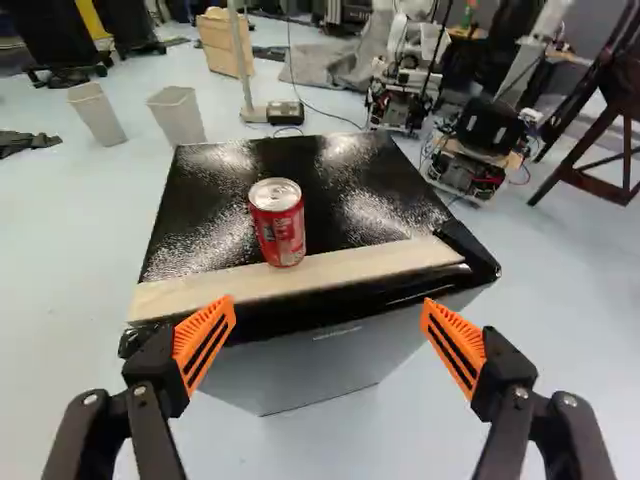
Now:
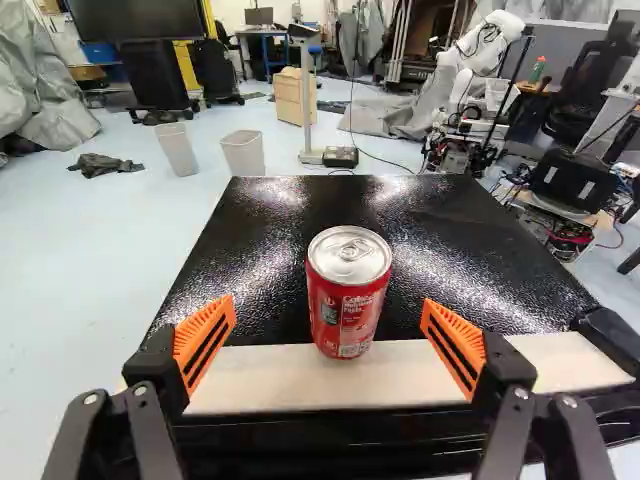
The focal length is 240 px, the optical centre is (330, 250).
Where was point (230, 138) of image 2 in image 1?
[157, 97]
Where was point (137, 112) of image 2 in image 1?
[37, 73]
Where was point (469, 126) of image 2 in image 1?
[407, 76]
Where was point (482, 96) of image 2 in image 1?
[418, 43]
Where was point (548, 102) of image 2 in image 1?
[478, 49]
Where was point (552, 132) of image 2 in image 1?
[481, 80]
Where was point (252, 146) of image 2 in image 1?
[185, 106]
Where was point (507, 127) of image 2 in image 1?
[440, 76]
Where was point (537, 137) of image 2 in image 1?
[470, 85]
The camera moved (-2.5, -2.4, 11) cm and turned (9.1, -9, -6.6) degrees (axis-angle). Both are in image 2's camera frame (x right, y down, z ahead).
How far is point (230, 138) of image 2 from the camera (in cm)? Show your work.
Same point in image 1: (157, 97)
Lens distortion: small
With the camera's turn undone = (157, 97) rotated by (-9.1, 9, 6.6) degrees = (233, 142)
Disparity in y = 142 - 138 = 4 px, too small to triangulate
Depth by eye ≈ 191.0 cm
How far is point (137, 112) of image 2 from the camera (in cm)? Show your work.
Same point in image 1: (37, 73)
Lens distortion: too large to triangulate
Depth by eye ≈ 378.3 cm
